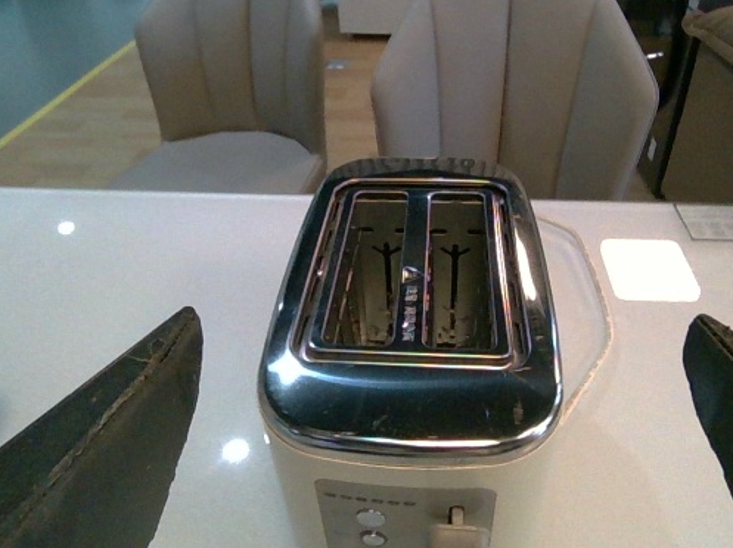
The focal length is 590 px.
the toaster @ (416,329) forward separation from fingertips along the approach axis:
6.3 inches.
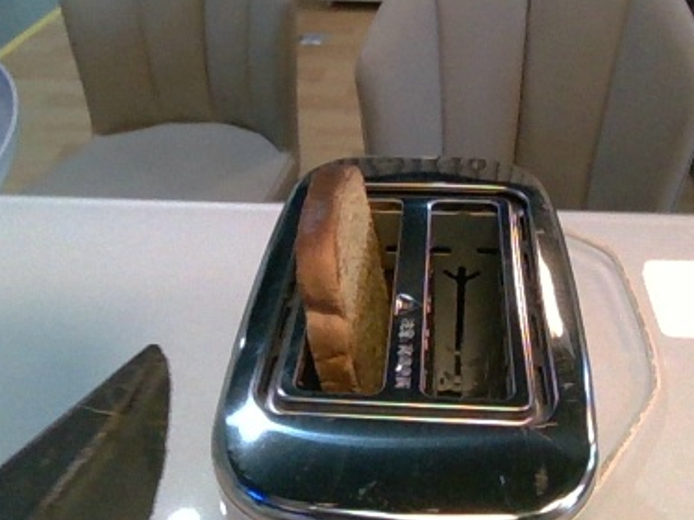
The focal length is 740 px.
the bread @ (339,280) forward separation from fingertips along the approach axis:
7.5 inches.
